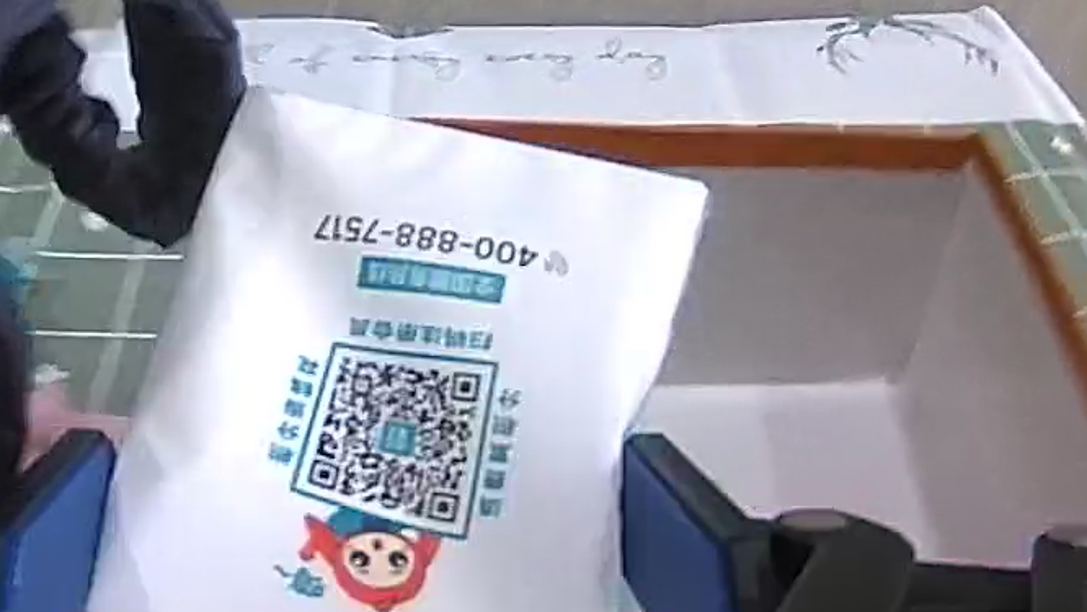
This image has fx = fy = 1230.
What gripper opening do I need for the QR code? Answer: approximately 0.7 in
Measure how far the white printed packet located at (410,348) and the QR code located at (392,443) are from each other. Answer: approximately 0.5 in
